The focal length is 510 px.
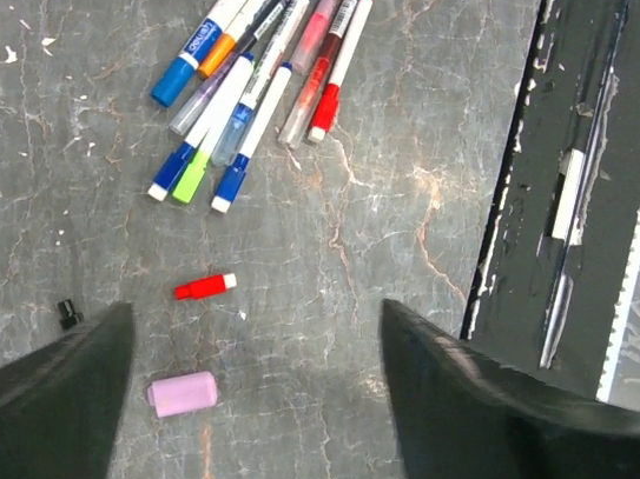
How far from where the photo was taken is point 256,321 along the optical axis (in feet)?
1.142

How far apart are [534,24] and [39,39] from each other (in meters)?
0.356

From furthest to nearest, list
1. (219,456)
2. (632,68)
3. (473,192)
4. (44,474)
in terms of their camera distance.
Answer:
(632,68) → (473,192) → (219,456) → (44,474)

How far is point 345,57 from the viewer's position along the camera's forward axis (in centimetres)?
35.7

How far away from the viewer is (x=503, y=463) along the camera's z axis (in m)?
0.076

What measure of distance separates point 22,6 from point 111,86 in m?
0.075

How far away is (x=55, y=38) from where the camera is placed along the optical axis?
314mm

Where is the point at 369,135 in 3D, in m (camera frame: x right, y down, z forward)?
(0.034, -0.074, 0.370)

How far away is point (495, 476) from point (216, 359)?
0.931 ft

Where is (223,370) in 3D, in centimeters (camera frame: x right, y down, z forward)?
(-6.6, 9.0, 34.2)

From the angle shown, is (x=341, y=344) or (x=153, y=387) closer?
(x=153, y=387)

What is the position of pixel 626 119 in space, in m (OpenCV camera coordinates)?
(0.235, -0.093, 0.423)

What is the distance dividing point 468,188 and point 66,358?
0.341 metres

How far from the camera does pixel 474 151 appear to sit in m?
0.392

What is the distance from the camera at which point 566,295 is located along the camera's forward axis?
407mm

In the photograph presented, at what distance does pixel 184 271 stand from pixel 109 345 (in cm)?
22.1

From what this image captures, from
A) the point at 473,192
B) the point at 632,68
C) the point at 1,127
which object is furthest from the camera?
the point at 632,68

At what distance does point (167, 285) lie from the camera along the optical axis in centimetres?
33.2

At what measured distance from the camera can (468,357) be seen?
0.104 m

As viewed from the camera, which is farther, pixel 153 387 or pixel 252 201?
pixel 252 201

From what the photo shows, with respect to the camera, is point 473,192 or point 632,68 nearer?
point 473,192

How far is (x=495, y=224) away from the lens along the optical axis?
0.397 m

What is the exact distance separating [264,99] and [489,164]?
17.5 centimetres
